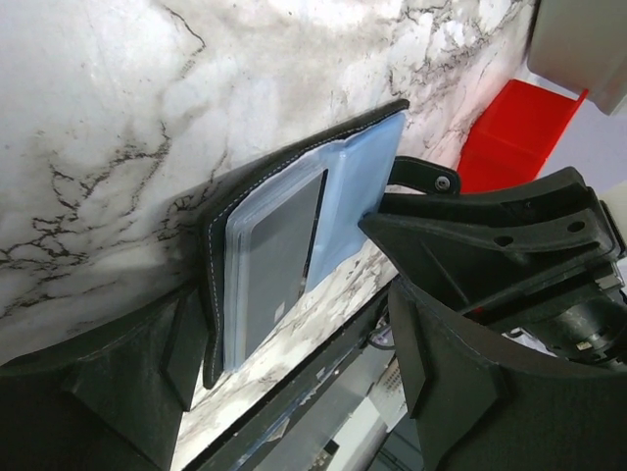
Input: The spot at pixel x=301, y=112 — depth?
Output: Roughly 14.8 cm
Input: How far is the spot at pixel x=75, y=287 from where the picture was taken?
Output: Roughly 10.5 cm
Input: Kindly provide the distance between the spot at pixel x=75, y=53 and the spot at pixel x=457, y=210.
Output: Roughly 21.3 cm
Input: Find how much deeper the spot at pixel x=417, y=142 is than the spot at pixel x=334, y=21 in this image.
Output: Roughly 14.8 cm
